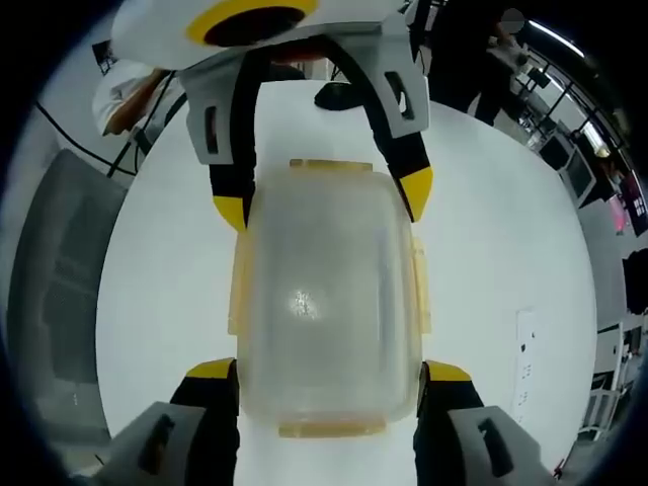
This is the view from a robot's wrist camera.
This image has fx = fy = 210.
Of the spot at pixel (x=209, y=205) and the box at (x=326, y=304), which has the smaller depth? The box at (x=326, y=304)
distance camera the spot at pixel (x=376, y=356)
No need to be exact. 14 centimetres
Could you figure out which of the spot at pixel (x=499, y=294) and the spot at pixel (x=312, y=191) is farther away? The spot at pixel (x=499, y=294)
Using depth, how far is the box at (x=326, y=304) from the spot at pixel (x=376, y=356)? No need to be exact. 5 centimetres
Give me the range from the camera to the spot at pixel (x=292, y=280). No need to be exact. 15 centimetres
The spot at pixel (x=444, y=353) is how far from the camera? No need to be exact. 18 centimetres
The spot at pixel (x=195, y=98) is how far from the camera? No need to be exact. 7 centimetres
